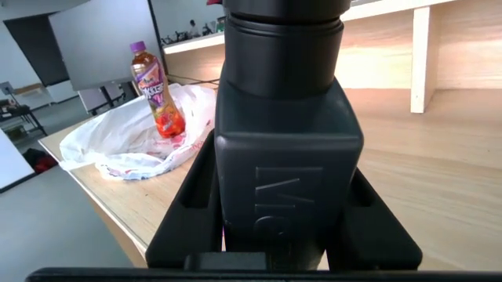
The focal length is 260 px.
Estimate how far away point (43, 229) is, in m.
2.155
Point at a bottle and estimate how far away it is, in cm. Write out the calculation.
Pixel: (147, 69)
Opposite edges: (135, 42), (173, 135)
Size in pixels = √((173 − 135)² + (135 − 42)²) = 100 px
Real size ≈ 21.8 cm
Depth = focal length × real size / size in pixels = 260 × 21.8 / 100 = 56.7 cm
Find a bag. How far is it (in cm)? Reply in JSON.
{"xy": [118, 142], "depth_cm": 62.6}
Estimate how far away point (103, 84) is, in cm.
99.6
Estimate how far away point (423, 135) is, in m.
0.356
